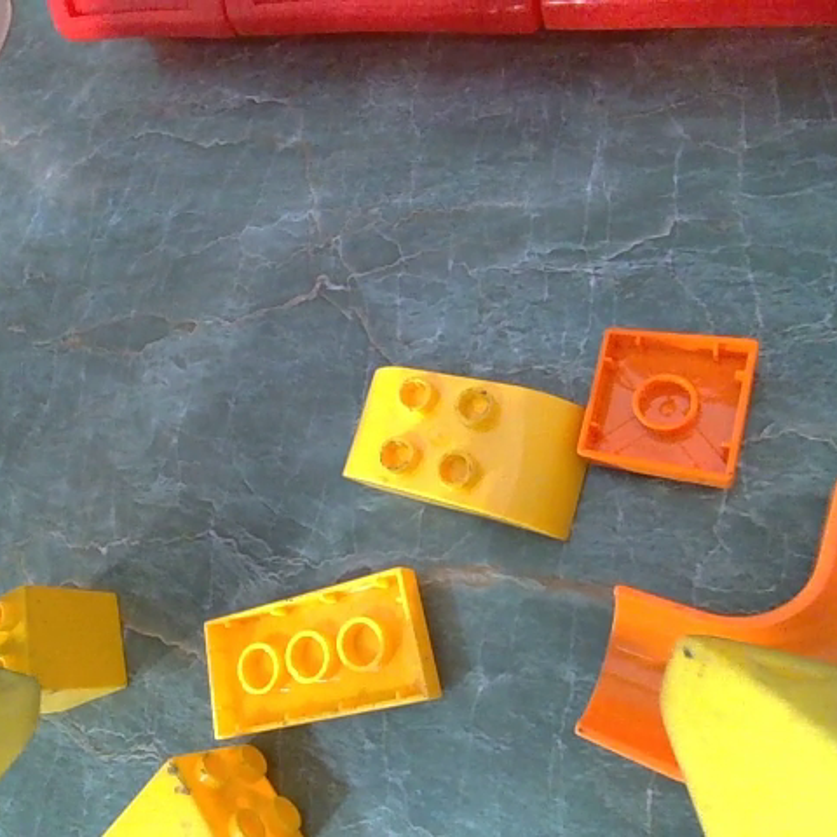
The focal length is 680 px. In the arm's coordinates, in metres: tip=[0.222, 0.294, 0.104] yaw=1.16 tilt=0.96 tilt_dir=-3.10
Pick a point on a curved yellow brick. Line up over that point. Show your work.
Curved yellow brick: pixel (461, 450)
Spot straight below the gripper: (514, 674)
Gap right in the image ≈ -0.001 m
Gap up in the image ≈ 0.050 m
Image right, in the arm's axes = (cos(yaw), sin(yaw)) = (cos(1.16), sin(1.16)) = (0.399, 0.917)
Image up, in the arm's axes = (-sin(yaw), cos(yaw)) = (-0.917, 0.399)
Move = gap right × image right + gap up × image up = -0.001 × (0.399, 0.917) + 0.050 × (-0.917, 0.399) = (-0.046, 0.019) m
Target = tip + move = (0.222, 0.294) + (-0.046, 0.019) = (0.176, 0.313) m
Distance to move = √((-0.046)² + 0.019²) = 0.050 m
Already lined up (within 0.02 m)? 0.050 ≥ 0.02, so no
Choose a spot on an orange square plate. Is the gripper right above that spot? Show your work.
Orange square plate: pixel (668, 405)
Spot straight below the gripper: (514, 674)
Gap right in the image ≈ 0.044 m
Gap up in the image ≈ 0.056 m
Image right, in the arm's axes = (cos(yaw), sin(yaw)) = (cos(1.16), sin(1.16)) = (0.399, 0.917)
Image up, in the arm's axes = (-sin(yaw), cos(yaw)) = (-0.917, 0.399)
Move = gap right × image right + gap up × image up = 0.044 × (0.399, 0.917) + 0.056 × (-0.917, 0.399) = (-0.034, 0.063) m
Target = tip + move = (0.222, 0.294) + (-0.034, 0.063) = (0.188, 0.357) m
Distance to move = √((-0.034)² + 0.063²) = 0.072 m
Lined up (within 0.02 m)? 0.072 ≥ 0.02, so no
